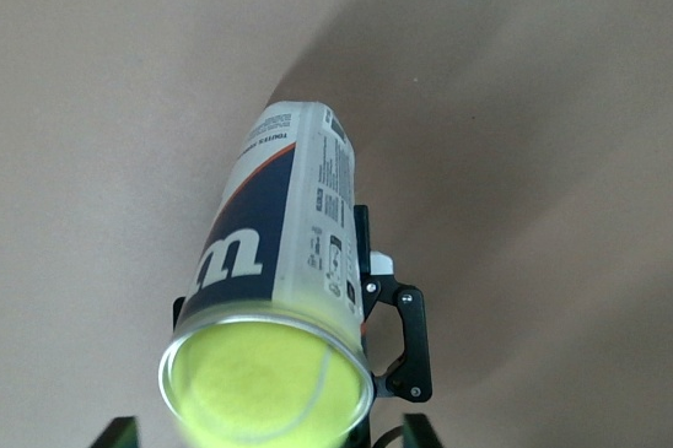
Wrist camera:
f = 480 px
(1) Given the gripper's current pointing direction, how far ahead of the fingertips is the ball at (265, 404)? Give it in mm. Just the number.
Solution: 5
